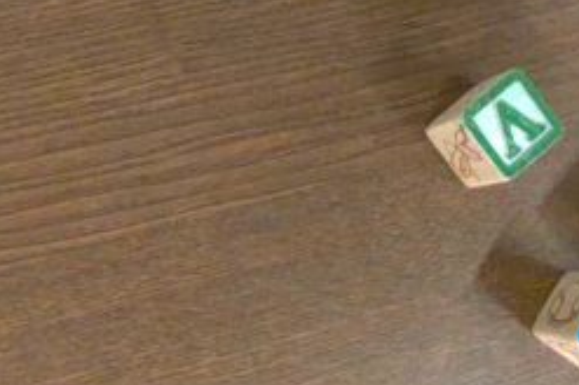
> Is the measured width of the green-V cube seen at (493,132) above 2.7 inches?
No
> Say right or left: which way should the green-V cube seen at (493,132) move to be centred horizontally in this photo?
left
